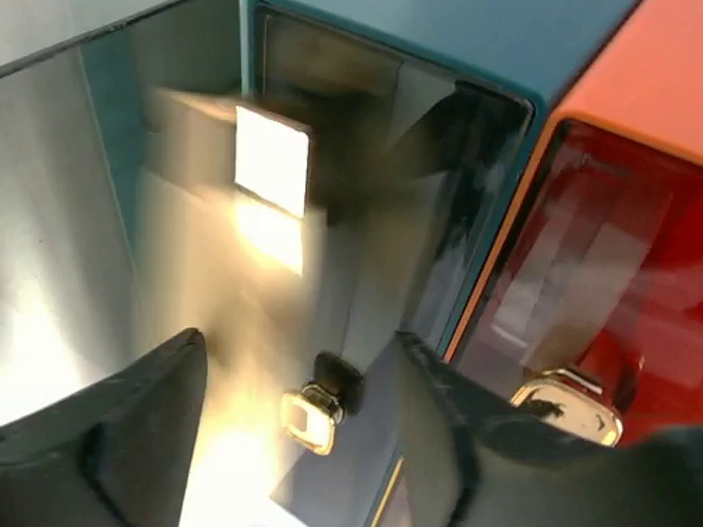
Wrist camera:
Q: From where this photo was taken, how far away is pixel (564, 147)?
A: About 11.8cm.
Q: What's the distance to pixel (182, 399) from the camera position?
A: I'd say 11.9cm.
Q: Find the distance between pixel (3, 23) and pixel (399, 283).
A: Looks like 15.1cm.
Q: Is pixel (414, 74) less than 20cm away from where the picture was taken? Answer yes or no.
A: Yes
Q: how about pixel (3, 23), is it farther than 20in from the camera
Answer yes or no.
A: No
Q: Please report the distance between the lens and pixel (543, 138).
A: Depth: 11.8cm.
